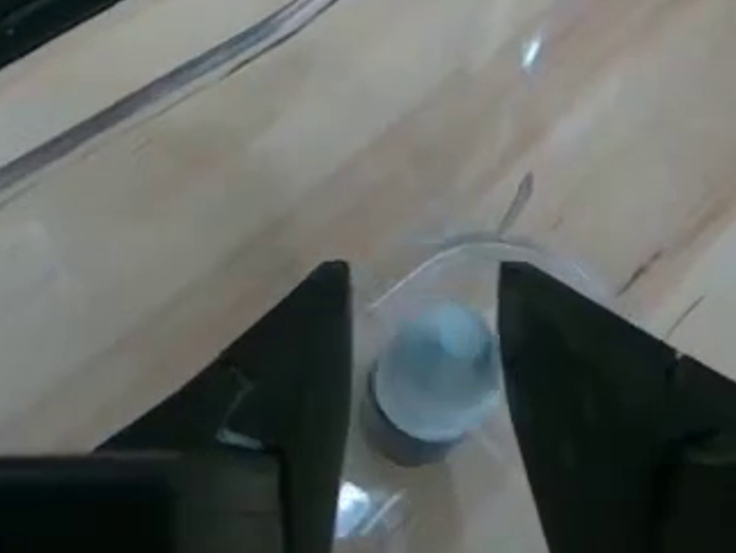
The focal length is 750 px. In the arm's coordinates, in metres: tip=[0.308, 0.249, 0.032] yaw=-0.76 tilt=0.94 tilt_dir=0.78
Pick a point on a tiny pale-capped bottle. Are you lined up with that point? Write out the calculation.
Tiny pale-capped bottle: pixel (436, 375)
Going straight down, the gripper lands at: (426, 349)
Gap right in the picture ~ 0.001 m
Gap up in the picture ~ -0.004 m
Picture right, in the arm's axes = (cos(yaw), sin(yaw)) = (cos(-0.76), sin(-0.76)) = (0.725, -0.689)
Picture up, in the arm's axes = (-sin(yaw), cos(yaw)) = (0.689, 0.725)
Move = gap right * picture right + gap up * picture up = 0.001 * (0.725, -0.689) + (-0.004) * (0.689, 0.725) = (-0.002, -0.004) m
New position = tip + move = (0.308, 0.249) + (-0.002, -0.004) = (0.306, 0.245) m
Distance to move = sqrt((-0.002)**2 + (-0.004)**2) = 0.004 m
Lined up (within 0.02 m)? 0.004 < 0.02, so yes
